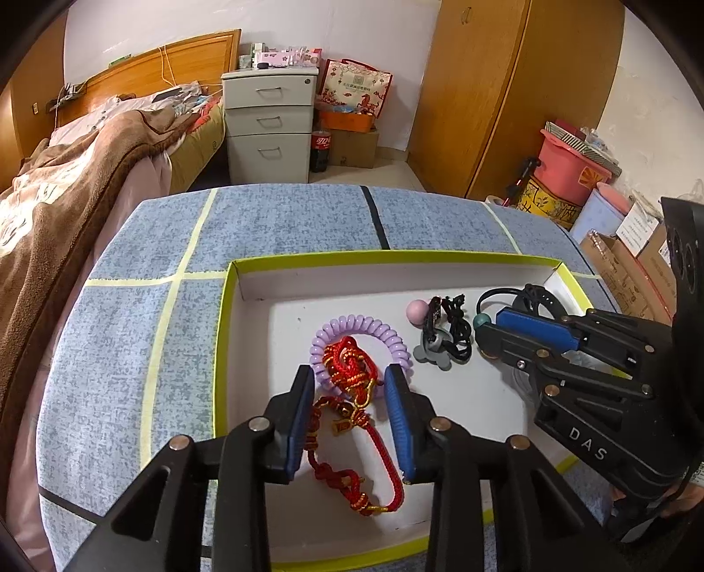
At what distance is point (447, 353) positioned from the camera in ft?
0.489

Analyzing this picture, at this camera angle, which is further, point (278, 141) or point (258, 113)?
point (278, 141)

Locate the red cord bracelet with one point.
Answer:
(352, 396)

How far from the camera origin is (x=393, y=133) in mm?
1422

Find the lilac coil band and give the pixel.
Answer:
[387, 330]

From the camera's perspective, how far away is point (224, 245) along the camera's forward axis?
0.188 metres

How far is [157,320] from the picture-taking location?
0.459 feet

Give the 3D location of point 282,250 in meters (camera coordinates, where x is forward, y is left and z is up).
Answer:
(0.192, 0.048, 0.038)

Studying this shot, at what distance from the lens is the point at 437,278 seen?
0.179m

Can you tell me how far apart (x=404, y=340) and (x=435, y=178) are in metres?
1.263

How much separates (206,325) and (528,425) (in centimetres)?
20.7

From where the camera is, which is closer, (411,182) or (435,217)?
(435,217)

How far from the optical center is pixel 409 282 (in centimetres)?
17.7

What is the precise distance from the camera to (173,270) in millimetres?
167

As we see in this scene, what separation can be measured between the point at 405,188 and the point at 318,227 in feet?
4.231

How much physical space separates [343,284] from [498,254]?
0.118m

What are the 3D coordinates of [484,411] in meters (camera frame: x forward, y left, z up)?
(0.134, -0.079, -0.063)

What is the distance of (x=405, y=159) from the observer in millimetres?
1551

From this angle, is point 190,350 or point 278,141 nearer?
point 190,350
